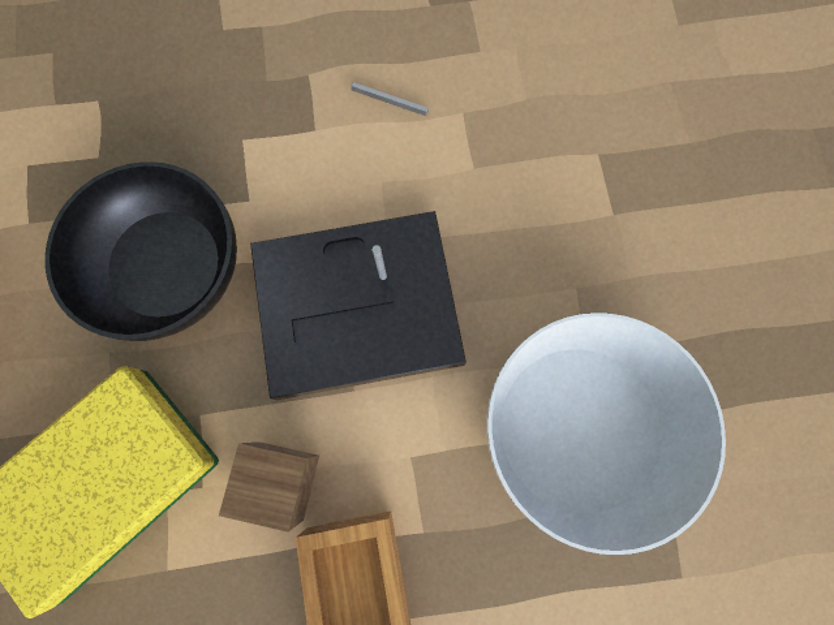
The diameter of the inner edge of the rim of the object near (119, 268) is 9.2 centimetres.
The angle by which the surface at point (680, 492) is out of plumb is 12°.
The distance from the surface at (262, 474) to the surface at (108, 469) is 7.9 centimetres.
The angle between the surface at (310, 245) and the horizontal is 0°.
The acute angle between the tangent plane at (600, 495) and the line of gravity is 90°.
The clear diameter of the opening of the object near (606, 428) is 10.6 centimetres.
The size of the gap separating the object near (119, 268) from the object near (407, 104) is 10.7 centimetres.
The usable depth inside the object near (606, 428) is 4.1 centimetres.
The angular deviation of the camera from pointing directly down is 12°.
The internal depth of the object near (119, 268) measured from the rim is 2.8 centimetres.
